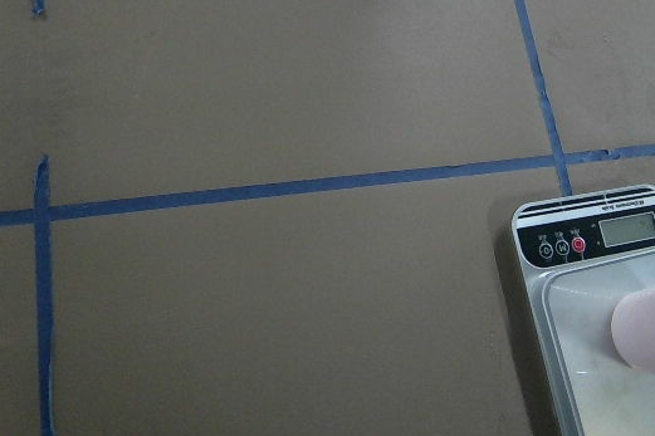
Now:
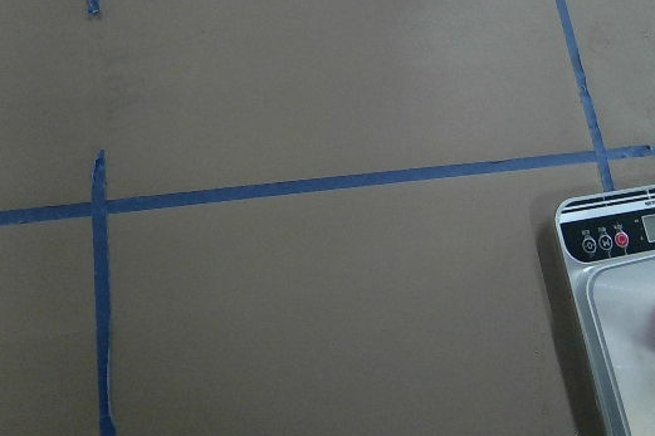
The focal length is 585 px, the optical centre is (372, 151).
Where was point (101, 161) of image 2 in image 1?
[44, 166]
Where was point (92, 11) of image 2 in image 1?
[36, 11]
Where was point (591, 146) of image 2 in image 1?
[549, 150]
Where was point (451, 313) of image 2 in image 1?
[407, 320]
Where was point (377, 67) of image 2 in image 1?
[334, 70]
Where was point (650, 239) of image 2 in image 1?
[607, 244]
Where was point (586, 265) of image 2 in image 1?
[543, 270]
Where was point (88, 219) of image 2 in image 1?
[30, 226]
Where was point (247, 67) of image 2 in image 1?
[199, 69]
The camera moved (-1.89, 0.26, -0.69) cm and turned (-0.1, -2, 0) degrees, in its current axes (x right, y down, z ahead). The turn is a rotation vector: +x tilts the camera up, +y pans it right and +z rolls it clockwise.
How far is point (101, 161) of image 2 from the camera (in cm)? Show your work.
In image 1: (44, 166)
Lens distortion: small
Corrected for the turn = (44, 166) rotated by (0.1, 2, 0) degrees = (70, 165)
Parallax in x = 70 - 101 = -31 px
Pixels from centre = 70 - 372 = -302 px
Depth = (focal length · move right - pixels from centre · move ahead) / parallax = (585 · (-1.89) - (-302) · (-0.69)) / (-31) = (-1105.65 - 208.38) / (-31) = -1314.03 / (-31) = 42.4 cm
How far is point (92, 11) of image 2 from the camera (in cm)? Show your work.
In image 1: (36, 11)
Lens distortion: small
Corrected for the turn = (36, 11) rotated by (0.1, 2, 0) degrees = (63, 13)
Parallax in x = 63 - 92 = -29 px
Pixels from centre = 63 - 372 = -309 px
Depth = (focal length · move right - pixels from centre · move ahead) / parallax = (585 · (-1.89) - (-309) · (-0.69)) / (-29) = (-1105.65 - 213.21) / (-29) = -1318.86 / (-29) = 45.5 cm
